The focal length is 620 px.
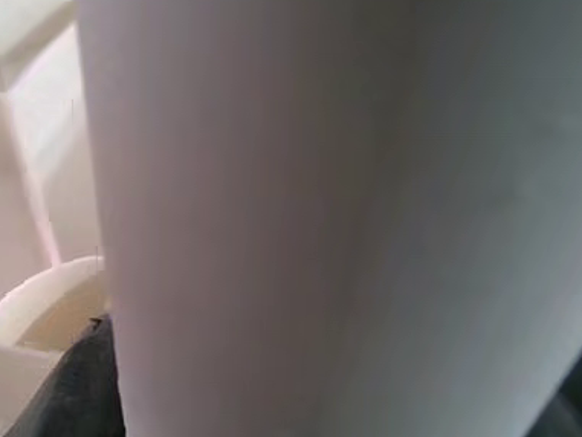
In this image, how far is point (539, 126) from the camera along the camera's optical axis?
0.044 metres

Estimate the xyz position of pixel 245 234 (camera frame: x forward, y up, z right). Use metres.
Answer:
(0.048, -0.001, -0.004)

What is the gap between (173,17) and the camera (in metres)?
0.044

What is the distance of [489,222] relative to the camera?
4.7 cm

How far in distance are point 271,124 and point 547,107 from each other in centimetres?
1.8

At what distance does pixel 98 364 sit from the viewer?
6.9 cm

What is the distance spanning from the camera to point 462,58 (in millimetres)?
41

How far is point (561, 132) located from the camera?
0.145 ft

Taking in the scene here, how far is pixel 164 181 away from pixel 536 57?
28 millimetres

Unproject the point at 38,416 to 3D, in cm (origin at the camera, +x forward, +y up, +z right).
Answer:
(6.2, -2.1, -2.7)

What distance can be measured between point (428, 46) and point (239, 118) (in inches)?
0.52

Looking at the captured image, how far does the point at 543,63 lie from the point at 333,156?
14mm

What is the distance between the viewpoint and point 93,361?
0.229 feet

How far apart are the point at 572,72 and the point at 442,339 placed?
0.022 meters

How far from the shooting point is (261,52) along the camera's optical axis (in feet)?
0.138

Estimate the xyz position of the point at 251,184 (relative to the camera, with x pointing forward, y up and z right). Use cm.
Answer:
(4.6, 0.3, -0.3)

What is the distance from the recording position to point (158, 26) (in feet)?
0.145
